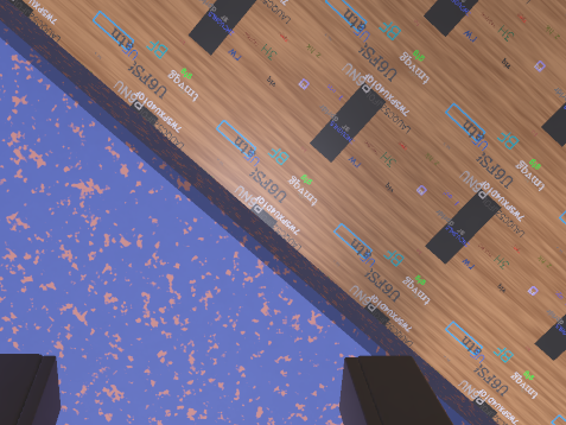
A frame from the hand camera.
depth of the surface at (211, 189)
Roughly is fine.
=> Close to 0.14 m.
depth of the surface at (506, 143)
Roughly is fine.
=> Close to 0.89 m.
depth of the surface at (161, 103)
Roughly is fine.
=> Close to 0.86 m.
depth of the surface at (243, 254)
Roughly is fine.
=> Close to 0.13 m.
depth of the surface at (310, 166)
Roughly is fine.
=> Close to 0.89 m.
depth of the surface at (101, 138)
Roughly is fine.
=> Close to 0.12 m.
